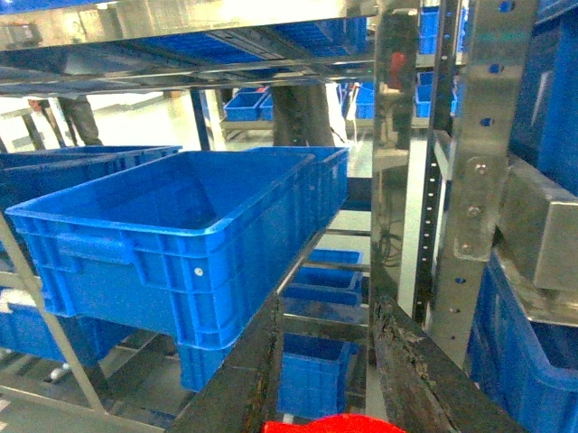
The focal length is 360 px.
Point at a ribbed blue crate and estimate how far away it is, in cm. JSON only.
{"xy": [173, 245], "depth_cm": 41.6}
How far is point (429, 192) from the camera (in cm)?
107.9
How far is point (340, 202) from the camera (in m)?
1.098
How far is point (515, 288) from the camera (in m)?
0.355
